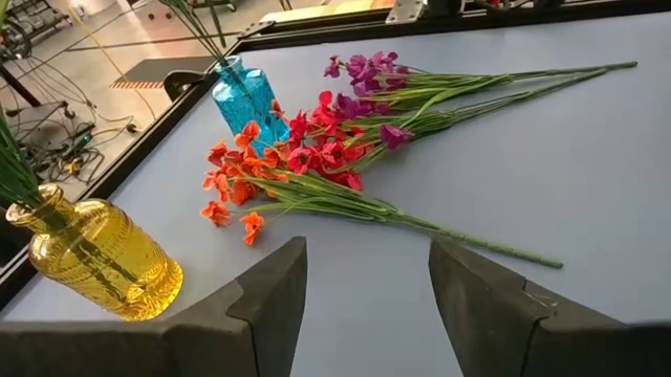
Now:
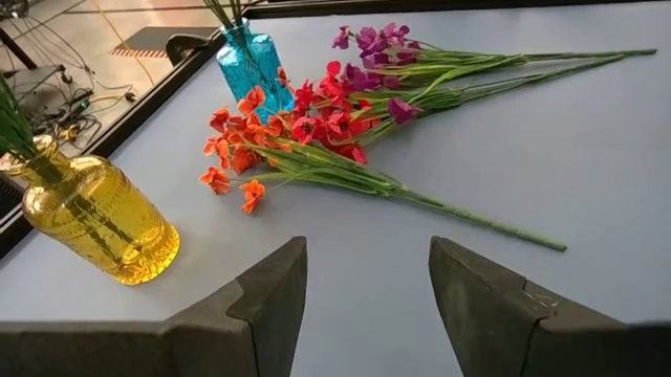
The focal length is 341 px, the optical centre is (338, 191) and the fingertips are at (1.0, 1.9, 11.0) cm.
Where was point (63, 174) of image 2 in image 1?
[68, 219]
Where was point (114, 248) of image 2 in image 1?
[119, 288]
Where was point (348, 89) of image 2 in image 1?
[341, 117]
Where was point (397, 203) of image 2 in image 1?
[394, 227]
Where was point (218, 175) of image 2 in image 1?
[218, 208]
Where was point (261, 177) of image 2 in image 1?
[260, 208]
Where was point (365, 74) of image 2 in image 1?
[356, 102]
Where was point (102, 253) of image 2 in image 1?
[107, 294]
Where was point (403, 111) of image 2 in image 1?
[394, 137]
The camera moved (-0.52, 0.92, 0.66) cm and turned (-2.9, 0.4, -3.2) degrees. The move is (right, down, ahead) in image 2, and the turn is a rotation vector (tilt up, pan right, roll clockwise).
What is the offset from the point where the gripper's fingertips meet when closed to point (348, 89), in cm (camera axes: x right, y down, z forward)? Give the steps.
Match in image 1: (341, 117)
Lens distortion: small, but the point shifts too little to triangulate reliably
Depth by eye ≈ 34.6 cm
Right of the camera = (x − centre x) × depth ÷ focal length = (348 − 338) × 34.6 ÷ 341 = 1.0 cm
Down from the camera = (y − centre y) × depth ÷ focal length = (89 − 191) × 34.6 ÷ 341 = -10.3 cm
Offset = (right, down, depth) − fingertips = (1.0, -10.3, 34.6) − (1.0, 1.9, 11.0) = (0.0, -12.2, 23.6) cm
Between the fingers? no
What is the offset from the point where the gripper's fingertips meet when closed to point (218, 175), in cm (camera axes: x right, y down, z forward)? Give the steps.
Match in image 1: (218, 208)
Lens distortion: small
With the camera's turn undone = (218, 208) rotated by (2.9, -0.4, 3.2) degrees = (215, 184)
Shift in y = 184 − 175 = 9 px, too small to triangulate
Depth by eye ≈ 32.4 cm
Right of the camera = (x − centre x) × depth ÷ focal length = (218 − 338) × 32.4 ÷ 341 = -11.4 cm
Down from the camera = (y − centre y) × depth ÷ focal length = (175 − 191) × 32.4 ÷ 341 = -1.5 cm
Offset = (right, down, depth) − fingertips = (-11.4, -1.5, 32.4) − (1.0, 1.9, 11.0) = (-12.4, -3.4, 21.4) cm
Between the fingers? no
